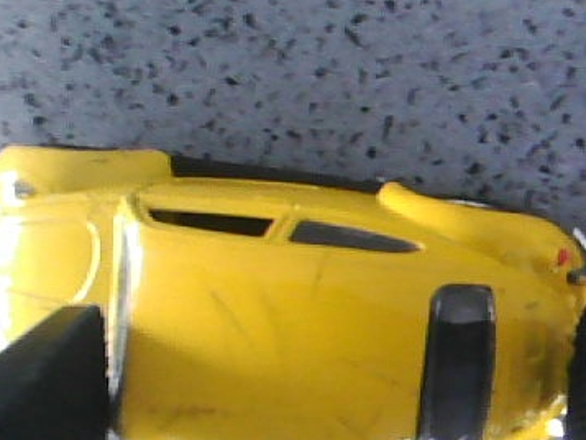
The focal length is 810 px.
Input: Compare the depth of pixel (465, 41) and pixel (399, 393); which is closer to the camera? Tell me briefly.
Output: That's pixel (399, 393).
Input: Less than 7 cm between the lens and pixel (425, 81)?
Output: no
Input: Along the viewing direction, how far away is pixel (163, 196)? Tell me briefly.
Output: It's about 12.4 cm away.
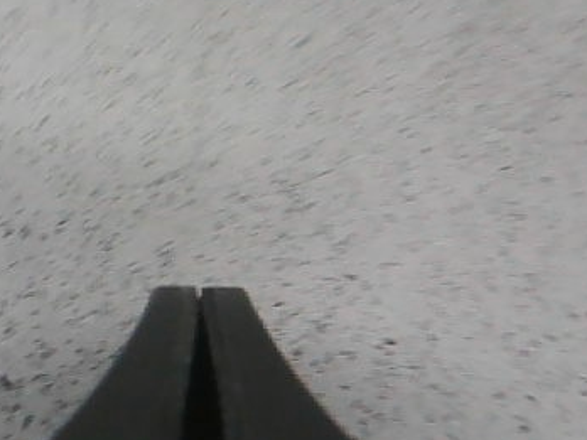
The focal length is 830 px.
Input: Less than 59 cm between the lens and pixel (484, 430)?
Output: yes
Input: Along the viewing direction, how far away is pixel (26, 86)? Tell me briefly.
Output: It's about 29.7 cm away.
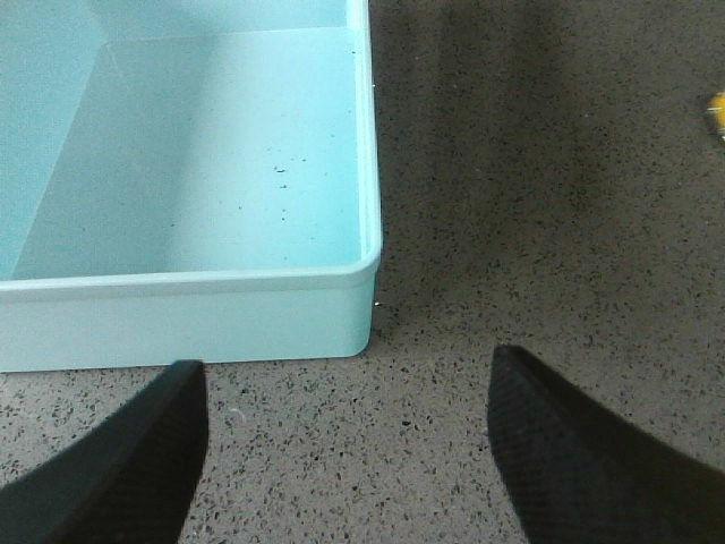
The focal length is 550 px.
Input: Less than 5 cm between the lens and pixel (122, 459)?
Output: no
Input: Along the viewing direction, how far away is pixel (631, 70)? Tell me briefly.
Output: It's about 42.1 cm away.
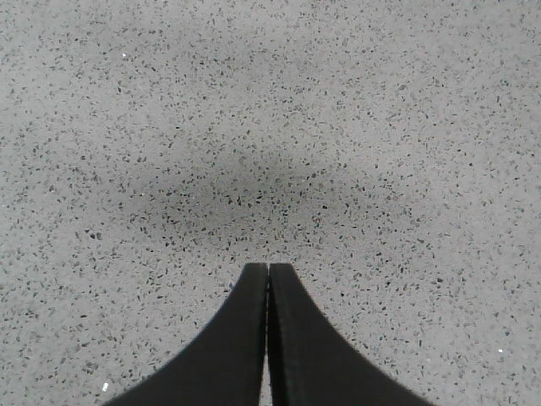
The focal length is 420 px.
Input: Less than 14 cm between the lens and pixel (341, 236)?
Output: no
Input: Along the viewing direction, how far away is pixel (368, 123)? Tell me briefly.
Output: It's about 26.5 cm away.
